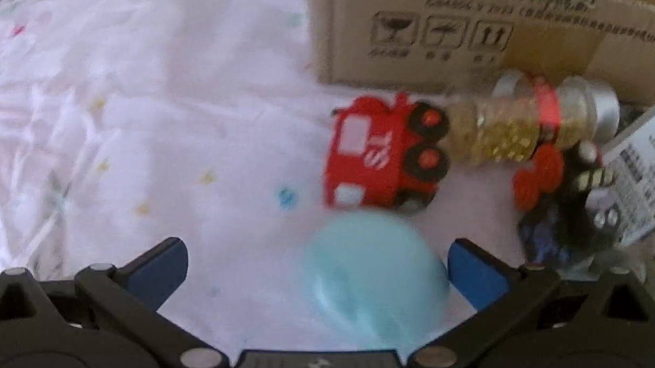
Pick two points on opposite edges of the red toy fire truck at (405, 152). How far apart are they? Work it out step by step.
Real size ≈ 4.7 cm
Edge pixels: (330, 147), (446, 155)
Size in pixels = √((446 - 330)² + (155 - 147)²) = 116 px
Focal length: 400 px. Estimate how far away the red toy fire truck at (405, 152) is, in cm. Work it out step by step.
Distance from the camera = focal length · real size / size in pixels = 400 · 4.7 / 116 = 16.2 cm
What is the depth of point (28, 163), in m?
0.172
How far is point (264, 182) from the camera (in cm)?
17.7
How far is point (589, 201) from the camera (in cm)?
12.4
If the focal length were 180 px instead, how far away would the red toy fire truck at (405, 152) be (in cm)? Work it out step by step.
Distance from the camera = focal length · real size / size in pixels = 180 · 4.7 / 116 = 7.3 cm
